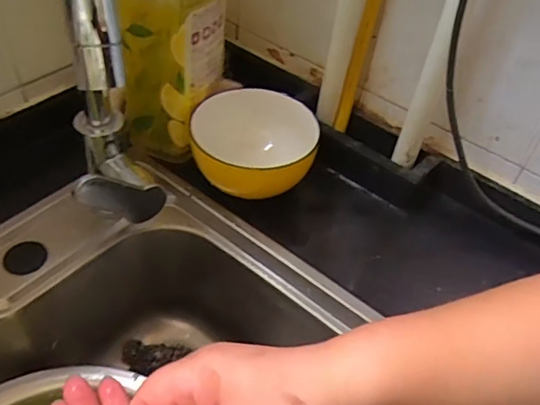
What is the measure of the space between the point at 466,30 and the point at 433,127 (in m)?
0.125

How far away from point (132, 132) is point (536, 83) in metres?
0.419

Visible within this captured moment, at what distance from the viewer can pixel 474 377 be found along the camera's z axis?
0.266m

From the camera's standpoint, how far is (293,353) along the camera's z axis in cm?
26.7

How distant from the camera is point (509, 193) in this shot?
0.551 metres

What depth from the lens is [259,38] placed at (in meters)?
0.679

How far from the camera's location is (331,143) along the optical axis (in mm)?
591

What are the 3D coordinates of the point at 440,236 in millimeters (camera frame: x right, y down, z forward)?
(184, 37, 555)

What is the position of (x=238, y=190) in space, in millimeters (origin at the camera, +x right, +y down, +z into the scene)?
(-32, -12, 519)

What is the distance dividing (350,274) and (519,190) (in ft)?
0.674

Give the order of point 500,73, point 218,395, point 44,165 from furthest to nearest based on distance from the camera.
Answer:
point 44,165 > point 500,73 > point 218,395

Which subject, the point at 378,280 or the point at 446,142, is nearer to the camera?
the point at 378,280

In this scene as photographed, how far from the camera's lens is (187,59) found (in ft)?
1.644

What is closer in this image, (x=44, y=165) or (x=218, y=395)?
(x=218, y=395)

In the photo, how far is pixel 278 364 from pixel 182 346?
381mm

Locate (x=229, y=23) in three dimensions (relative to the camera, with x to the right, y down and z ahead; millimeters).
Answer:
(-55, -245, 701)

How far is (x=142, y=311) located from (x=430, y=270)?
0.323 metres

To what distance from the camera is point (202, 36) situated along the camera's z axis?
0.504m

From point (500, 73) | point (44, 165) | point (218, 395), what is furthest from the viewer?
point (44, 165)

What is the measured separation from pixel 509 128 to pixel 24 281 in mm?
497

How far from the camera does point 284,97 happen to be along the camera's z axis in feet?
1.874

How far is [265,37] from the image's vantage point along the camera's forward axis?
673 millimetres

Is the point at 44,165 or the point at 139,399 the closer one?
the point at 139,399
